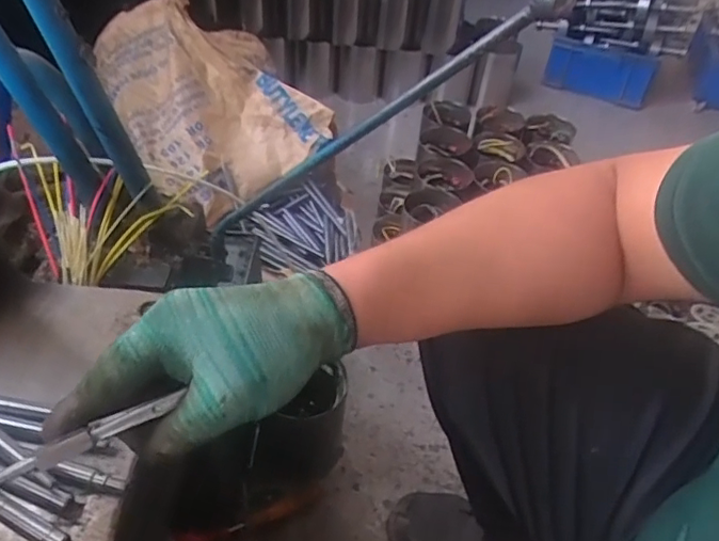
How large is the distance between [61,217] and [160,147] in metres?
0.45

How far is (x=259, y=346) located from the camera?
0.30 metres

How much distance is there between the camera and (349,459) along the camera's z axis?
0.87 metres

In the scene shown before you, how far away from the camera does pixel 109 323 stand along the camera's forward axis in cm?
47.6

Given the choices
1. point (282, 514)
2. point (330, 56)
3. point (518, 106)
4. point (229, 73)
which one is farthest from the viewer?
point (518, 106)

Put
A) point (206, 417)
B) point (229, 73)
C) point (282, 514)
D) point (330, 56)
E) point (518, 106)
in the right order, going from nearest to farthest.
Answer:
point (206, 417) < point (282, 514) < point (229, 73) < point (330, 56) < point (518, 106)

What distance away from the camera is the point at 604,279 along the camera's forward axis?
1.360 feet

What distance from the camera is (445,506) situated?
79.8cm

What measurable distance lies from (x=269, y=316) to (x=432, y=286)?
0.11 meters

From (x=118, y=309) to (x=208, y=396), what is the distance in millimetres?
227

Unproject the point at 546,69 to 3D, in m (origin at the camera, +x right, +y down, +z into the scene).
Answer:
(0.513, -0.550, 1.643)

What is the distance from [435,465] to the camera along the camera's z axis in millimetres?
885

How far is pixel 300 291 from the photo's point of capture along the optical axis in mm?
334

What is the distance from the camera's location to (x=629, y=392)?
46.5cm

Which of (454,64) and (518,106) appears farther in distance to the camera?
(518,106)

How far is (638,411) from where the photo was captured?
0.45 metres

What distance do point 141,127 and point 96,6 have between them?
0.50m

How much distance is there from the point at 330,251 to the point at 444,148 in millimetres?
276

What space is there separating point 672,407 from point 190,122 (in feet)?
2.77

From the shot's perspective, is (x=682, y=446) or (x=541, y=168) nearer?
(x=682, y=446)

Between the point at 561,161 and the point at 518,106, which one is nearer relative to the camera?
the point at 561,161

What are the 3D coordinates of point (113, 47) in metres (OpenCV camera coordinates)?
(-0.444, -0.402, 1.056)

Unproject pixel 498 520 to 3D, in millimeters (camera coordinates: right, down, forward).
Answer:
(153, 274, 659)
